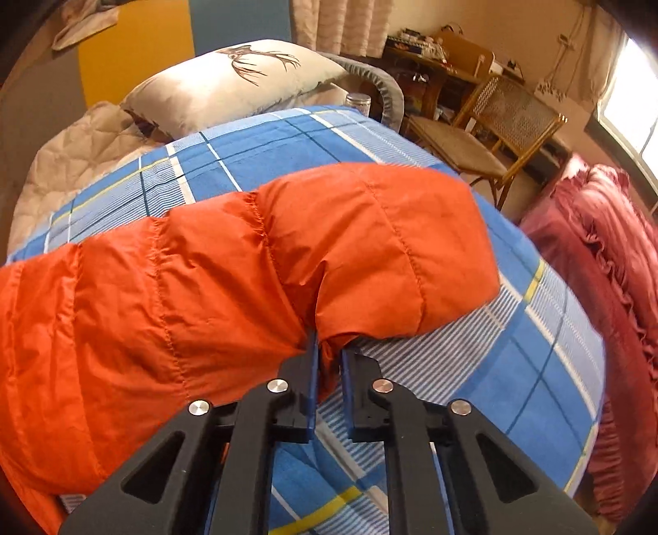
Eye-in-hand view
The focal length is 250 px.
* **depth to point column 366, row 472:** 10 centimeters
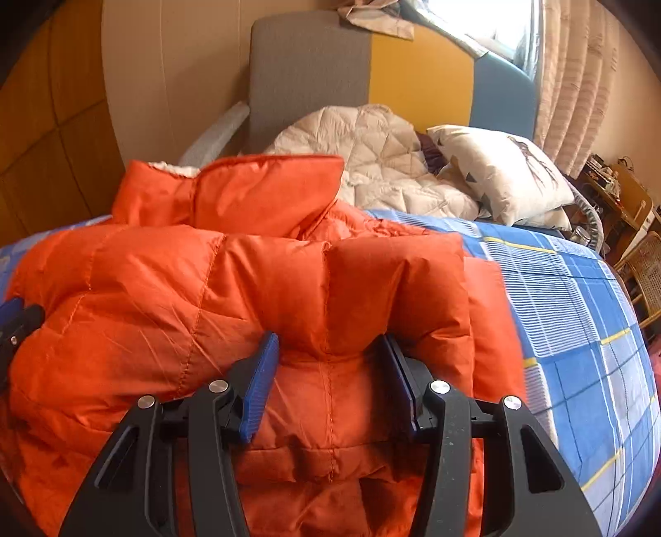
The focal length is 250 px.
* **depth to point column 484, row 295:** 15 centimeters
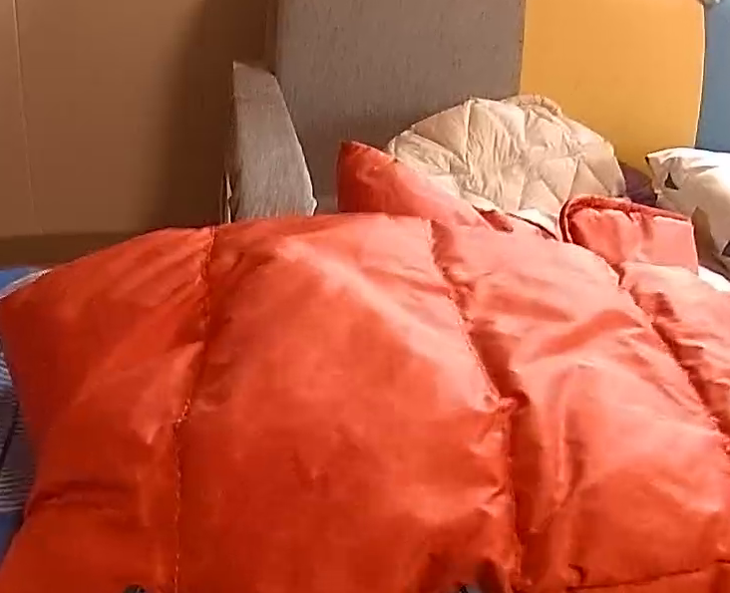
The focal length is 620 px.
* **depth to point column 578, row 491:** 12 centimeters
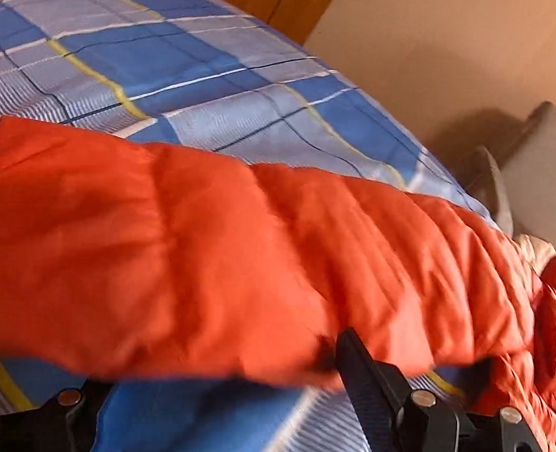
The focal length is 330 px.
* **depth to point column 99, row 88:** 22 centimeters
